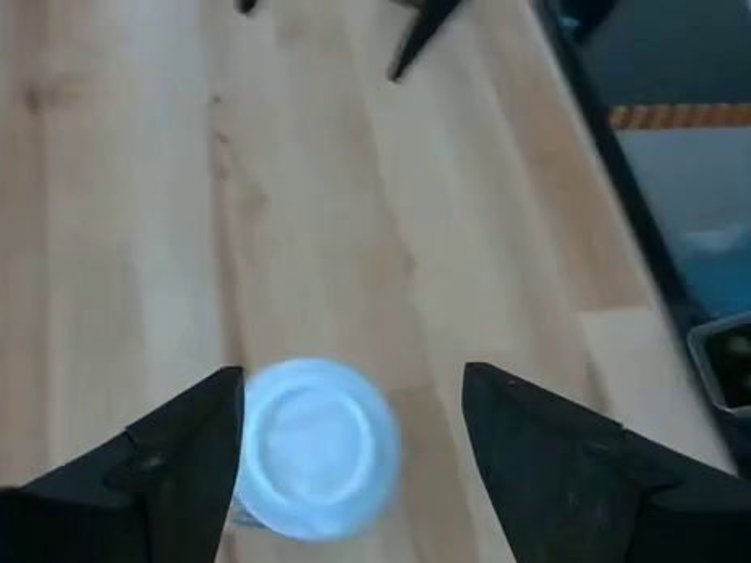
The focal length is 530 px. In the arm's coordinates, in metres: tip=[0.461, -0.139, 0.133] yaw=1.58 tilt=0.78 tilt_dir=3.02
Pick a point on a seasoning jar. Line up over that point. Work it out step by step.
Seasoning jar: pixel (306, 445)
Going straight down, the gripper lands at: (329, 413)
Gap right in the picture ≈ -0.005 m
Gap up in the picture ≈ -0.008 m
Picture right, in the arm's axes = (cos(yaw), sin(yaw)) = (cos(1.58), sin(1.58)) = (-0.009, 1.000)
Picture up, in the arm's axes = (-sin(yaw), cos(yaw)) = (-1.000, -0.009)
Move = gap right · picture right + gap up · picture up = -0.005 · (-0.009, 1.000) + (-0.008) · (-1.000, -0.009) = (0.008, -0.005) m
New position = tip + move = (0.461, -0.139) + (0.008, -0.005) = (0.469, -0.144) m
Length of the move = √(0.008² + (-0.005)²) = 0.009 m
Lined up to begin with (within 0.02 m)? 0.009 < 0.02, so yes
